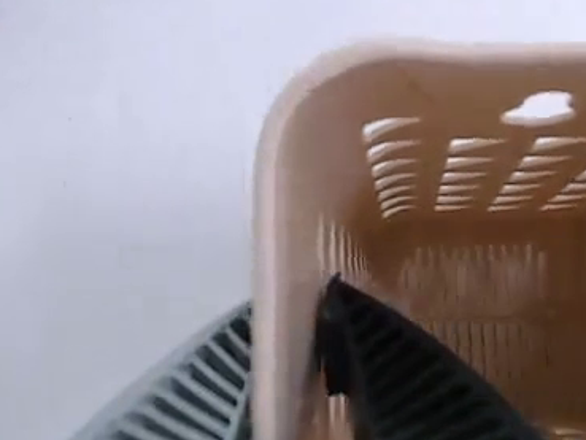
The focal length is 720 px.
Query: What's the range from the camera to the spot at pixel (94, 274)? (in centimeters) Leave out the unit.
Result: 27.2
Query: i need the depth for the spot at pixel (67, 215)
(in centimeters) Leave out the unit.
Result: 27.9
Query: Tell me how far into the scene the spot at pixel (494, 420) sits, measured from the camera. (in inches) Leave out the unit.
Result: 3.6
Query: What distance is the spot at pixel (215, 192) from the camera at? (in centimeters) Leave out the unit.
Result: 26.7
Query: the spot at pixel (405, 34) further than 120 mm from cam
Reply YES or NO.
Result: YES.
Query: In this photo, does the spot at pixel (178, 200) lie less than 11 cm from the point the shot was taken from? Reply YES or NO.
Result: NO.
